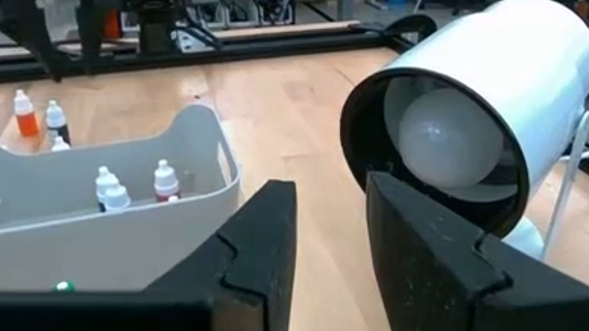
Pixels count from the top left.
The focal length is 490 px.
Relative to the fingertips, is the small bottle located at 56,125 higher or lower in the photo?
In the photo, the small bottle located at 56,125 appears higher than the fingertips.
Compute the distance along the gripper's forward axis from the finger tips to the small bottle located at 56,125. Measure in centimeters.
34.4 centimeters ahead.
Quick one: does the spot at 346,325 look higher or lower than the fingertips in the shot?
In the shot, the spot at 346,325 appears lower than the fingertips.
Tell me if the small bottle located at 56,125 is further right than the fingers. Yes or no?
No.
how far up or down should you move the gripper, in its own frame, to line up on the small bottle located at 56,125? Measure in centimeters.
Go 13.1 centimeters down.
